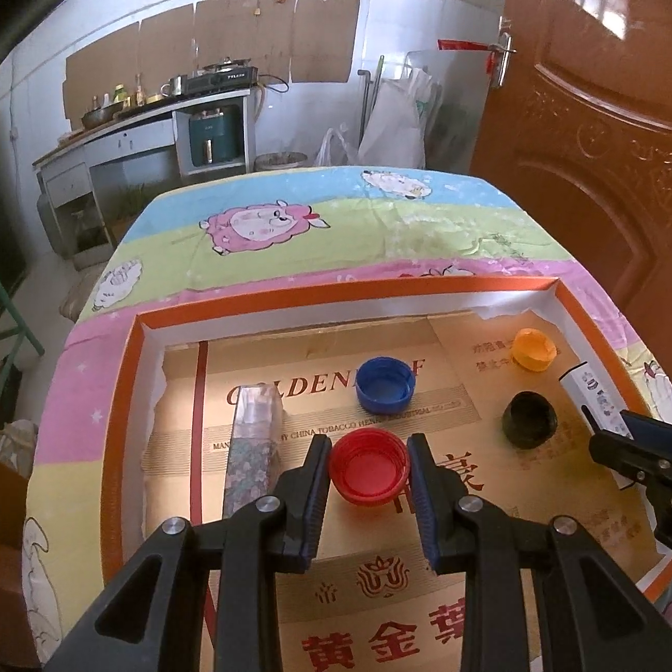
Question: Work out how far the blue cap is from the camera's viewpoint. Measure in inches. No need to be exact.
Answer: 7 in

Question: How far off is the blue cap at <386, 381> from the sheep-print cloth at <260, 232> in inches? No need to be exact.
Answer: 8 in

Question: Depth reading at the sheep-print cloth in inches? No need to be exact.
Answer: 11 in

